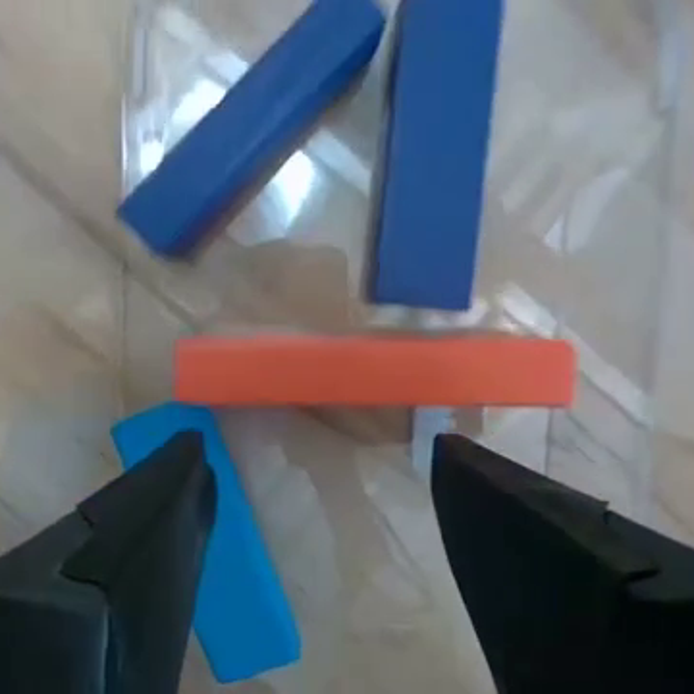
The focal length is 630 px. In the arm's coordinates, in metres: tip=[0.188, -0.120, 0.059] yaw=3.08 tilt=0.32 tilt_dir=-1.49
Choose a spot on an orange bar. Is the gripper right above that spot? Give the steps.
Orange bar: at (373, 371)
Where the gripper would land: (314, 406)
Offset right in the image ~ 0.011 m
Offset up in the image ~ 0.013 m
Image right, in the arm's axes = (cos(yaw), sin(yaw)) = (cos(3.08), sin(3.08)) = (-0.998, 0.062)
Image up, in the arm's axes = (-sin(yaw), cos(yaw)) = (-0.062, -0.998)
Move = offset right * image right + offset up * image up = 0.011 * (-0.998, 0.062) + 0.013 * (-0.062, -0.998) = (-0.012, -0.012) m
Goal = tip + move = (0.188, -0.120) + (-0.012, -0.012) = (0.176, -0.132) m
Distance to move = sqrt((-0.012)**2 + (-0.012)**2) = 0.017 m
Lined up (within 0.02 m)? 0.017 < 0.02, so yes
